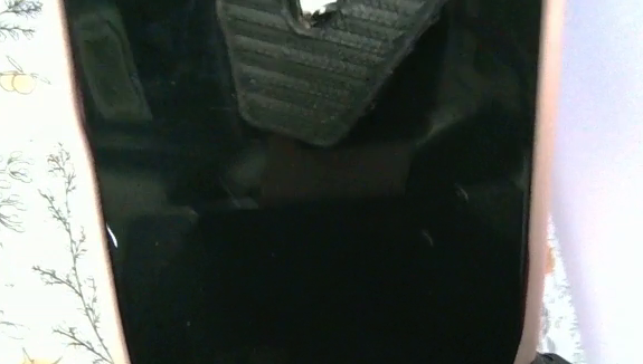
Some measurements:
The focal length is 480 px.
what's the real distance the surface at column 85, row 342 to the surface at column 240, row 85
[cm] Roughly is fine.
It's about 17 centimeters.
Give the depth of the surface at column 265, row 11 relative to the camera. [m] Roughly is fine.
The depth is 0.08 meters.
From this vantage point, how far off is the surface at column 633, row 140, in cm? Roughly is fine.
Its depth is about 37 centimeters.
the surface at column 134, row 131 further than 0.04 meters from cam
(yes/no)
yes
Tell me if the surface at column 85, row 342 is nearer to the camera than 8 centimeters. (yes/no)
no
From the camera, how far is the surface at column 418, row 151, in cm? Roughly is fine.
It's roughly 9 centimeters from the lens.
